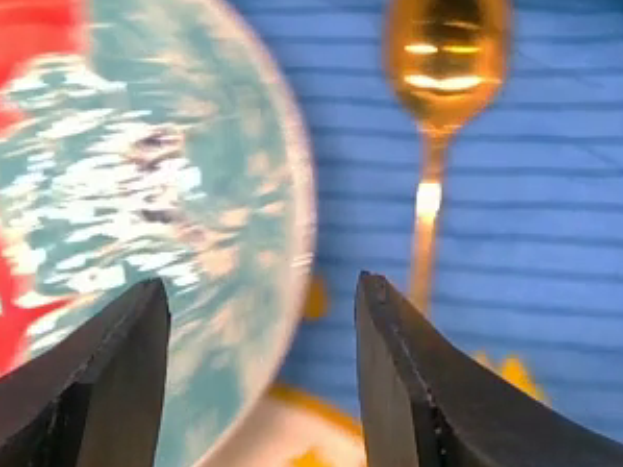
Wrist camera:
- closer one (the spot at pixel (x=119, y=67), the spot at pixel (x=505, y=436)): The spot at pixel (x=505, y=436).
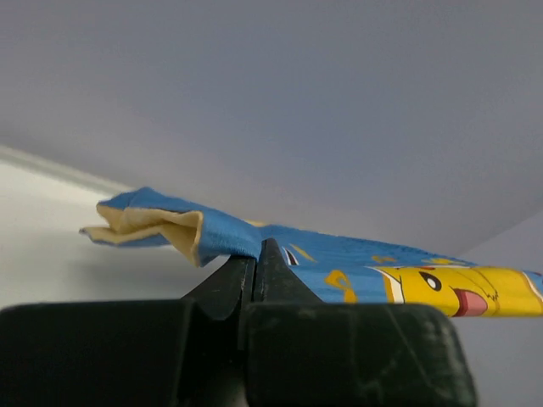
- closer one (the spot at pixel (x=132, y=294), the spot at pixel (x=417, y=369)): The spot at pixel (x=417, y=369).
